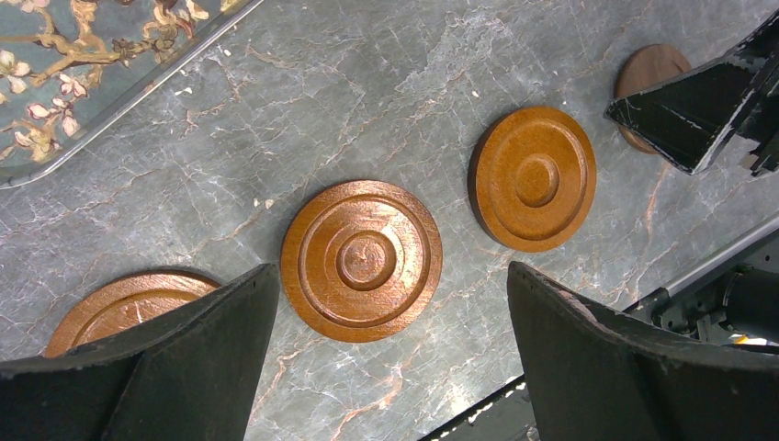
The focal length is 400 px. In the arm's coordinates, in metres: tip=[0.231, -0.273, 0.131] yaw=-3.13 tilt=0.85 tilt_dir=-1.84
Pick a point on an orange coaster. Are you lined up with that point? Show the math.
Orange coaster: pixel (361, 250)
Spot straight below the gripper: (338, 238)
Gap right in the picture ≈ 0.016 m
Gap up in the picture ≈ -0.009 m
Picture right, in the arm's axes = (cos(yaw), sin(yaw)) = (cos(-3.13), sin(-3.13)) = (-1.000, -0.012)
Picture up, in the arm's axes = (-sin(yaw), cos(yaw)) = (0.012, -1.000)
Move = gap right × picture right + gap up × picture up = 0.016 × (-1.000, -0.012) + (-0.009) × (0.012, -1.000) = (-0.016, 0.009) m
Target = tip + move = (0.231, -0.273) + (-0.016, 0.009) = (0.215, -0.264) m
Distance to move = √((-0.016)² + 0.009²) = 0.018 m
Lined up (within 0.02 m)? 0.018 < 0.02, so yes
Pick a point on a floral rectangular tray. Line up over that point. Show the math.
Floral rectangular tray: pixel (90, 50)
Spot straight below the gripper: (338, 238)
Gap right in the picture ≈ -0.131 m
Gap up in the picture ≈ 0.104 m
Picture right, in the arm's axes = (cos(yaw), sin(yaw)) = (cos(-3.13), sin(-3.13)) = (-1.000, -0.012)
Picture up, in the arm's axes = (-sin(yaw), cos(yaw)) = (0.012, -1.000)
Move = gap right × picture right + gap up × picture up = -0.131 × (-1.000, -0.012) + 0.104 × (0.012, -1.000) = (0.132, -0.102) m
Target = tip + move = (0.231, -0.273) + (0.132, -0.102) = (0.363, -0.375) m
Distance to move = √(0.132² + (-0.102)²) = 0.167 m
Already lined up (within 0.02 m)? 0.167 ≥ 0.02, so no
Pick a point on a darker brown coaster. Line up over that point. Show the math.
Darker brown coaster: pixel (144, 294)
Spot straight below the gripper: (338, 238)
Gap right in the picture ≈ -0.111 m
Gap up in the picture ≈ -0.029 m
Picture right, in the arm's axes = (cos(yaw), sin(yaw)) = (cos(-3.13), sin(-3.13)) = (-1.000, -0.012)
Picture up, in the arm's axes = (-sin(yaw), cos(yaw)) = (0.012, -1.000)
Move = gap right × picture right + gap up × picture up = -0.111 × (-1.000, -0.012) + (-0.029) × (0.012, -1.000) = (0.111, 0.030) m
Target = tip + move = (0.231, -0.273) + (0.111, 0.030) = (0.342, -0.243) m
Distance to move = √(0.111² + 0.030²) = 0.115 m
Already lined up (within 0.02 m)? 0.115 ≥ 0.02, so no
